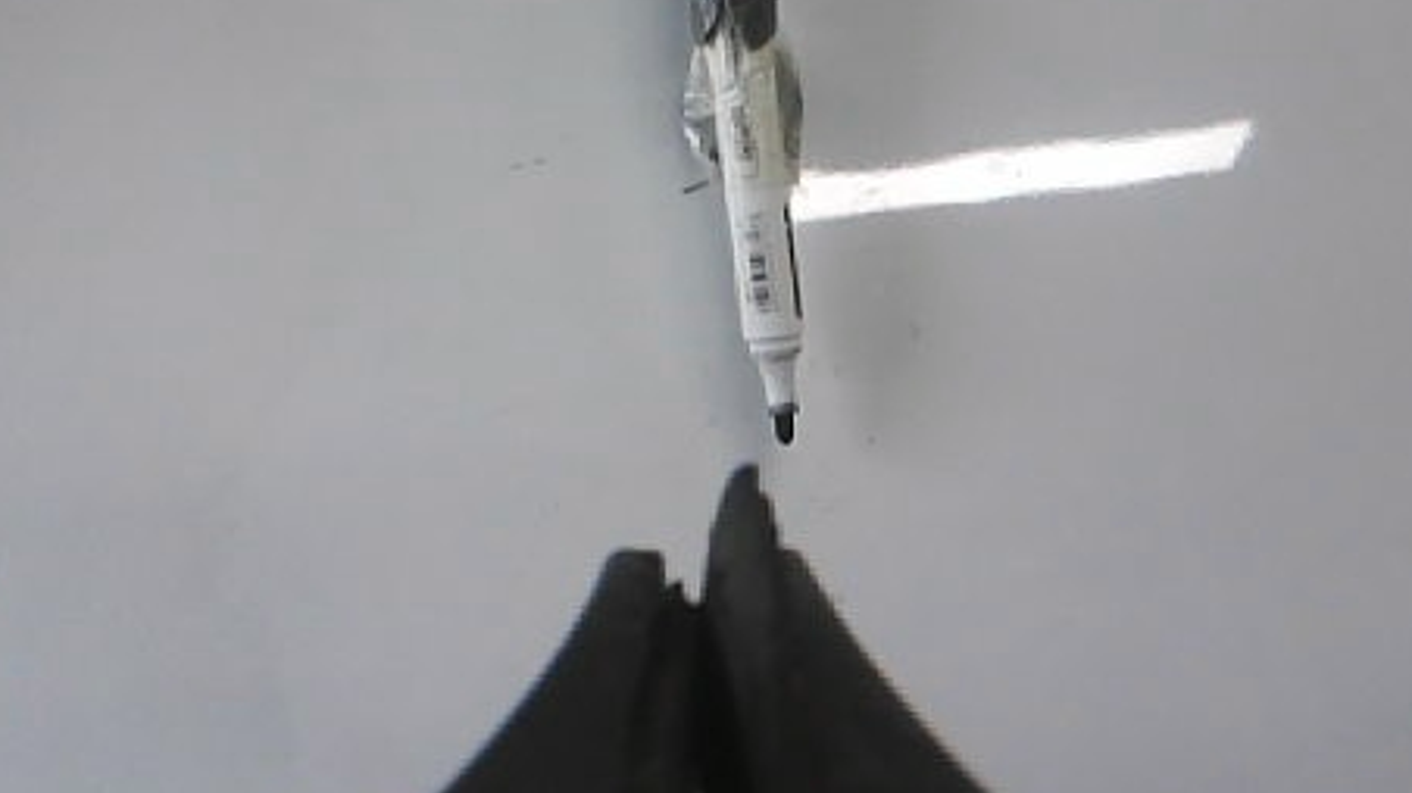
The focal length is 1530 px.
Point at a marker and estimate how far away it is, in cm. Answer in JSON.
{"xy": [741, 104], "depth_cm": 35.8}
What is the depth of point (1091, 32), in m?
0.384
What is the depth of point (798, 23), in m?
0.383
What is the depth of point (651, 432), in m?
0.383
